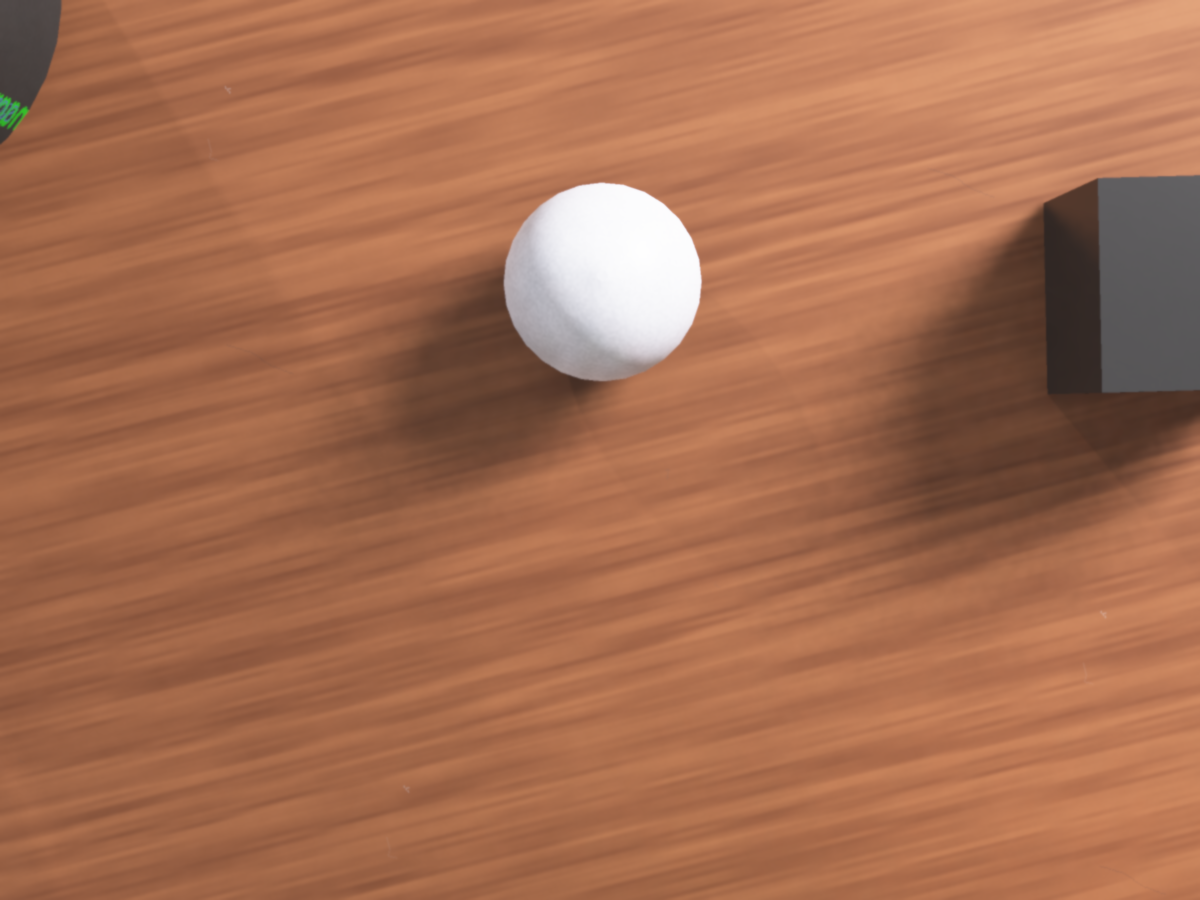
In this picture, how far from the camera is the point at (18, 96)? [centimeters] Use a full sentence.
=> In this image, the depth of the point at (18, 96) is roughly 35.8 cm.
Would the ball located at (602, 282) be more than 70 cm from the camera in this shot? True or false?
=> False.
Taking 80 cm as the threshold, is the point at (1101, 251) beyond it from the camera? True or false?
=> False.
